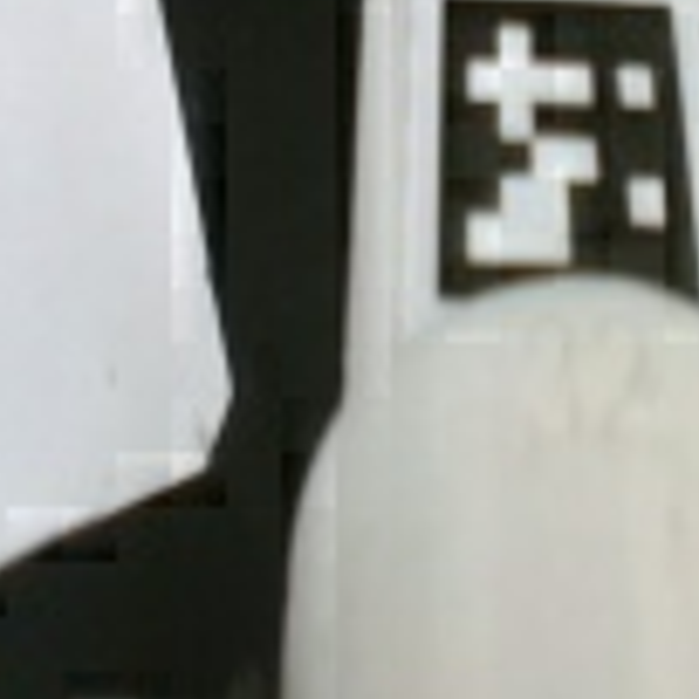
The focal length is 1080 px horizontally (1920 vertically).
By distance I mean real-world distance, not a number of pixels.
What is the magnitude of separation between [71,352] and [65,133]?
2.5 cm

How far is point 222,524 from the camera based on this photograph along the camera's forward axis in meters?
0.17

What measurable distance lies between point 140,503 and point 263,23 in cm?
5.7

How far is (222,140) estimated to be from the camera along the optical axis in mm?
193

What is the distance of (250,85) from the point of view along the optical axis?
197 millimetres

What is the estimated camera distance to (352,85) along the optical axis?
0.20 meters

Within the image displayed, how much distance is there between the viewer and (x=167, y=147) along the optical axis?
0.631ft

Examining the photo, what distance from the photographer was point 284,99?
0.642ft

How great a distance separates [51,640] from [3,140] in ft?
0.17

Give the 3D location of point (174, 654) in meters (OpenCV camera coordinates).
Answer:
(-0.025, 0.025, 0.165)

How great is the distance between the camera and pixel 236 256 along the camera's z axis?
0.609 feet

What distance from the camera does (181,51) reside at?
0.20m

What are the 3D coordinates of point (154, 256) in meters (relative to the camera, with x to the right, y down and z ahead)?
(-0.032, -0.009, 0.186)

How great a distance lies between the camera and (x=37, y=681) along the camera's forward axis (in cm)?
16.4

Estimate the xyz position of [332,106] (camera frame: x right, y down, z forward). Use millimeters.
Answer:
(-3, -25, 195)
